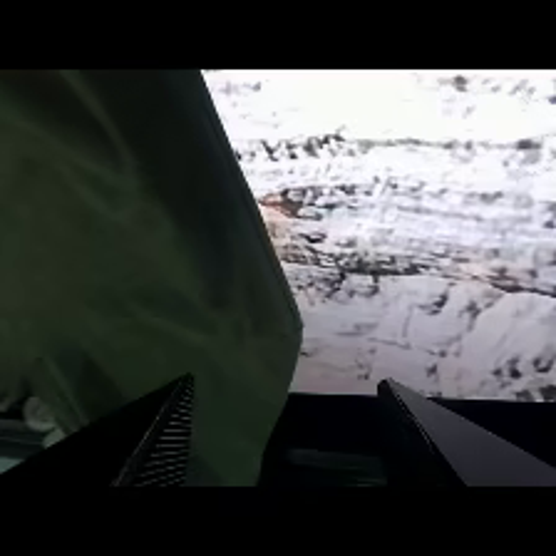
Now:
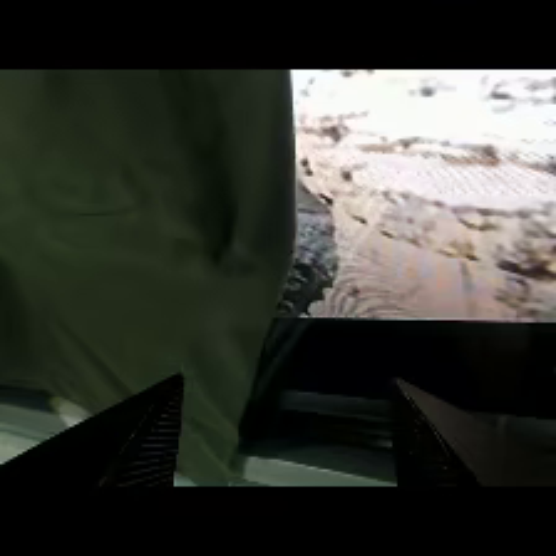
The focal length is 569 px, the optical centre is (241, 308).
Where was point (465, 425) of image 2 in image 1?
on the gripper
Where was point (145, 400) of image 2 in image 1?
on the gripper
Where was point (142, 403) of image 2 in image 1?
on the gripper
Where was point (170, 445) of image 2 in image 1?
on the gripper
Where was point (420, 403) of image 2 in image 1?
on the gripper
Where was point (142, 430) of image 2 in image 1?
on the gripper
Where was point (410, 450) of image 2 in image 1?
on the gripper
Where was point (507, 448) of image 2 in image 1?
on the gripper
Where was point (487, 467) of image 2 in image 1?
on the gripper
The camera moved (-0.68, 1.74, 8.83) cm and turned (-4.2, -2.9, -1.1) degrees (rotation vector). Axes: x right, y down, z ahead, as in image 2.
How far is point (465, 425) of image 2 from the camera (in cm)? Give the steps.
Match in image 1: it moves with the camera, so can't triangulate
Depth by eye: about 12.6 cm
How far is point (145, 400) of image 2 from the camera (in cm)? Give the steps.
Match in image 1: it moves with the camera, so can't triangulate
Depth by eye: about 14.1 cm
